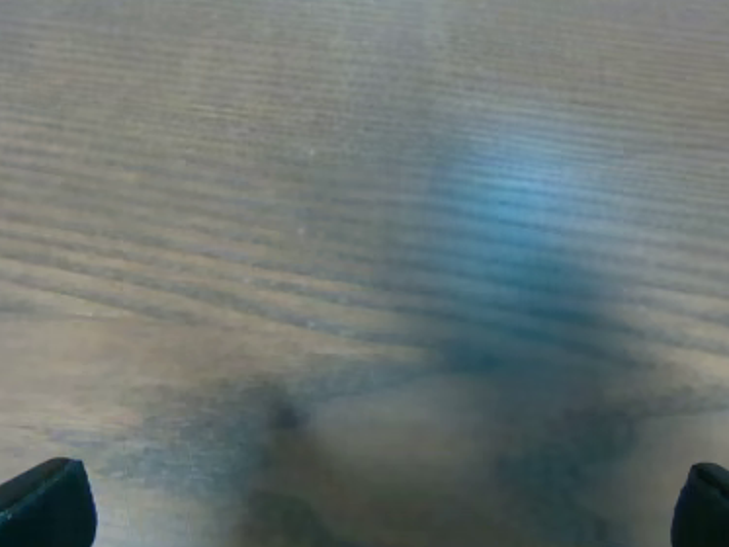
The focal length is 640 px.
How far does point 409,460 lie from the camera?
0.559ft

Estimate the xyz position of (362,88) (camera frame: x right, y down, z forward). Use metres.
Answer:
(-0.001, -0.065, 0.225)

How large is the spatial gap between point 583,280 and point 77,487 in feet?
0.495

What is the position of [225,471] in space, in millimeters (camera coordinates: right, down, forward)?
(-37, 53, 169)

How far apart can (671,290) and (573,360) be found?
40 mm

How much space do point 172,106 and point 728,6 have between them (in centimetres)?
21.7

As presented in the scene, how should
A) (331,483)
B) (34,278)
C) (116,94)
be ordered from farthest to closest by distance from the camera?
(116,94) → (34,278) → (331,483)

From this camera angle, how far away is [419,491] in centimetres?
16.7

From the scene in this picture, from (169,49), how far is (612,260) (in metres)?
0.172

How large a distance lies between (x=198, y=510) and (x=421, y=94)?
0.152 m

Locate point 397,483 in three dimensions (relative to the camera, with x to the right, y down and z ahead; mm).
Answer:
(9, 56, 168)

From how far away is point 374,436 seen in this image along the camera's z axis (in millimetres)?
173

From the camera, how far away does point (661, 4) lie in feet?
0.803

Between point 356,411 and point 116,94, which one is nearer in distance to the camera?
point 356,411

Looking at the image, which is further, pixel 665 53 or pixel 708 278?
pixel 665 53

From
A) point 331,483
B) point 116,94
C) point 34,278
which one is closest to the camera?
point 331,483

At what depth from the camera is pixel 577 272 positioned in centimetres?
19.4

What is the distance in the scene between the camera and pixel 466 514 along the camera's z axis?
0.540ft

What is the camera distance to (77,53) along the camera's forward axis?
0.758ft

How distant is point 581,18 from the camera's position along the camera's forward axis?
0.791 feet

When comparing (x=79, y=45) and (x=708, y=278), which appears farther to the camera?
(x=79, y=45)

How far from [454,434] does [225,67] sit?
150mm

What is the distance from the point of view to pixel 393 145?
8.44 inches
